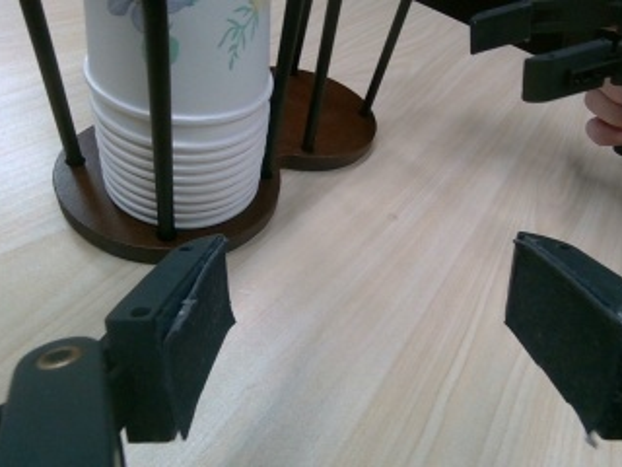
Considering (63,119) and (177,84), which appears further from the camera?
(63,119)

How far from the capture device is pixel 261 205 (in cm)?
21.1

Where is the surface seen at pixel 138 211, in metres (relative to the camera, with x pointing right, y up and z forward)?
(-0.074, 0.010, 0.185)

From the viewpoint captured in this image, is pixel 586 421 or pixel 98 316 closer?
pixel 586 421

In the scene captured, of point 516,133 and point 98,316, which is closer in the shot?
point 98,316

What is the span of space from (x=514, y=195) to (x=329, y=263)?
0.153 meters

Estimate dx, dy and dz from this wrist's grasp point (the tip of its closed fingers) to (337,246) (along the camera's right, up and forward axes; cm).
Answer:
(-0.1, 0.1, 10.3)

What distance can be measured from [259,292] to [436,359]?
0.083 meters

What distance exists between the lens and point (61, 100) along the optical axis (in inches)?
7.03

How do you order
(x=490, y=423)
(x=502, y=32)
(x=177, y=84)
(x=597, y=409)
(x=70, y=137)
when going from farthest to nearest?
(x=502, y=32), (x=70, y=137), (x=490, y=423), (x=177, y=84), (x=597, y=409)

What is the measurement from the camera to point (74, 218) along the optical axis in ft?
0.603

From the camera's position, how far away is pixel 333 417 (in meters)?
0.157

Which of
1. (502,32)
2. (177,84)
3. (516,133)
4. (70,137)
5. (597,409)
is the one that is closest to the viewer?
(597,409)

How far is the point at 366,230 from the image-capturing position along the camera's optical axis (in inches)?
9.01

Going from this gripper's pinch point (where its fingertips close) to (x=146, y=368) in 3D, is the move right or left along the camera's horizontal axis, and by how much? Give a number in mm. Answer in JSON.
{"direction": "left", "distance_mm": 40}

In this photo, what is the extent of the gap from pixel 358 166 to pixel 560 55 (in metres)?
0.122

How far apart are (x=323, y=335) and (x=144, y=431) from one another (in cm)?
11.6

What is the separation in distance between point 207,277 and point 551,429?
163 mm

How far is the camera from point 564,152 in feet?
1.105

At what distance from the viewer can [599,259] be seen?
250 mm

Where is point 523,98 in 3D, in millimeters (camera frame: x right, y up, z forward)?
(113, 72, 218)

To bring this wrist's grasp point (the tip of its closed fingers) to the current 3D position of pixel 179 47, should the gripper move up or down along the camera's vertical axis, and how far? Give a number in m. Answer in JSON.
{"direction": "up", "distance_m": 0.067}

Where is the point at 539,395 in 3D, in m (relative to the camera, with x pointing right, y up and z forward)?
(0.099, -0.071, 0.178)

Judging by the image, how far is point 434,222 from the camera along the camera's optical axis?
0.801 feet

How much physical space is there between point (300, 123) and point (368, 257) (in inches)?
4.10

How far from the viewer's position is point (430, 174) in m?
0.277

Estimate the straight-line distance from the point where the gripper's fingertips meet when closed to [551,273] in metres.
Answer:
0.046
